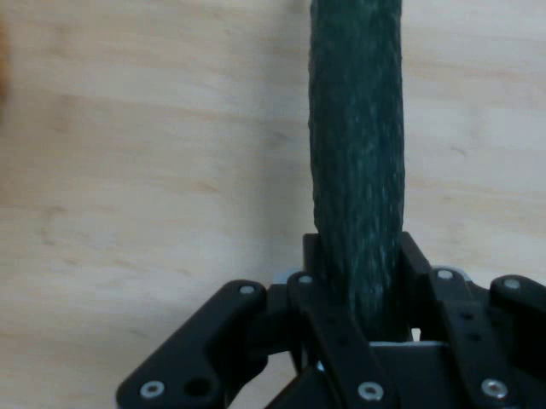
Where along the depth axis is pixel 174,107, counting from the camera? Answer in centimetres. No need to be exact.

The depth is 30 centimetres.

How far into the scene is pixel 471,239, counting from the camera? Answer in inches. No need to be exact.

Close to 11 inches.

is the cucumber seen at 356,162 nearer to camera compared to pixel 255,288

No

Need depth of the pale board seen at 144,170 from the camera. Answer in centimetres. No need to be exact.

Depth: 29 centimetres.

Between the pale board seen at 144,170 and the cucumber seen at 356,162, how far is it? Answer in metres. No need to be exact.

Around 0.15 metres.

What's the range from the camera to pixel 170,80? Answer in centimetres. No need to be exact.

About 30 centimetres from the camera.

